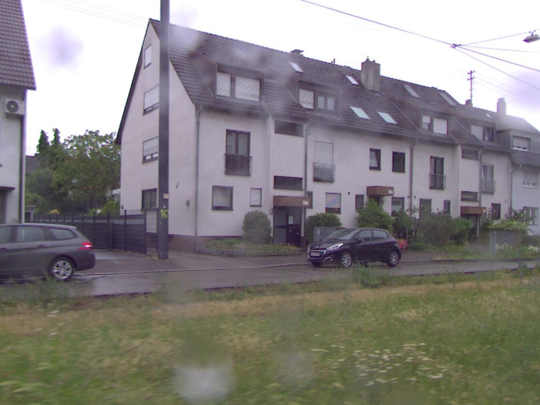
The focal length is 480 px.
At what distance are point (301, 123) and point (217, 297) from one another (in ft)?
61.1

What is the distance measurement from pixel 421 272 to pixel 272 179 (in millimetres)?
15079

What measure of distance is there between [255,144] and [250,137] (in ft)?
1.55

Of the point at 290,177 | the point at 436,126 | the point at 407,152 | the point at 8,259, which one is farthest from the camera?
the point at 436,126

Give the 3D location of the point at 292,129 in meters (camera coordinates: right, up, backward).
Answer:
(1.13, 3.72, -26.02)

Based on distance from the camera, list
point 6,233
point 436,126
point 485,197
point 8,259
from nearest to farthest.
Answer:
point 8,259, point 6,233, point 436,126, point 485,197

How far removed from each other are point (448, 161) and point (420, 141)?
3076 mm

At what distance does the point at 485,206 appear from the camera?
3633 centimetres

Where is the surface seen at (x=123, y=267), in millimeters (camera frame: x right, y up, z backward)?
(-4682, -1987, -14856)

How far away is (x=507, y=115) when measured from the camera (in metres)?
46.9

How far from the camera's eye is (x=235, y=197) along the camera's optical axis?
79.8 feet

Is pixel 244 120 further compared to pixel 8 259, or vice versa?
pixel 244 120

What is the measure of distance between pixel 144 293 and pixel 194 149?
48.7 ft

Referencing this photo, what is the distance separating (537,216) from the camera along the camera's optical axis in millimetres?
41382

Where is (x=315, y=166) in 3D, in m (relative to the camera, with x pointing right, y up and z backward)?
(2.54, 1.98, -27.99)

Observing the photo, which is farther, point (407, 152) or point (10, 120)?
point (407, 152)

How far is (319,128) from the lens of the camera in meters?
27.8

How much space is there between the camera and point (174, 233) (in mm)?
24219

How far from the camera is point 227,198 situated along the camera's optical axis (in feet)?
79.8

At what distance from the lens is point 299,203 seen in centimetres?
2613

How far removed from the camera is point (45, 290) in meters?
7.71

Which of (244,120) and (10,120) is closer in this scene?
(10,120)

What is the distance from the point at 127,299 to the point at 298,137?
19.0 meters
